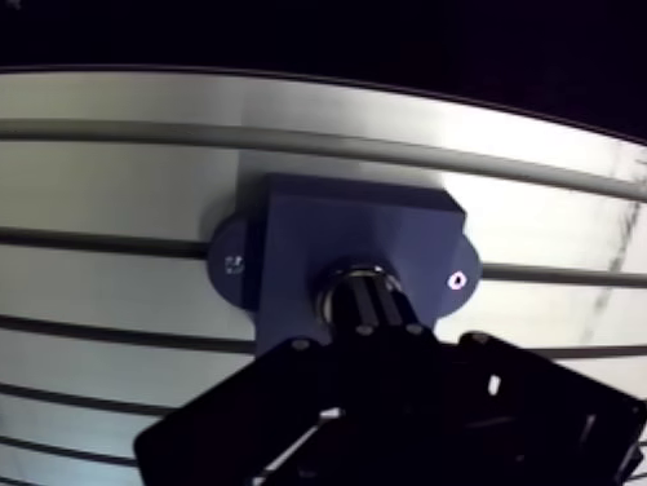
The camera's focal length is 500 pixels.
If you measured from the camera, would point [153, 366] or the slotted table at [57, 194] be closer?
slotted table at [57, 194]

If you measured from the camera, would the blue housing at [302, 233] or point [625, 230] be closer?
blue housing at [302, 233]

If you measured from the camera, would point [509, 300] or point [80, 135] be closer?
point [80, 135]

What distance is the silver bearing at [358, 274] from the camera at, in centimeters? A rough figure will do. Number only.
18

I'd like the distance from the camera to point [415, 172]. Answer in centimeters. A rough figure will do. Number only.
20

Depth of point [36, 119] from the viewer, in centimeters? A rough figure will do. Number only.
17

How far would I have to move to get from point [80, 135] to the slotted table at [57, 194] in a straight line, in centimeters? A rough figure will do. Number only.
3

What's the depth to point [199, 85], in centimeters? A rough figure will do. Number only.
18

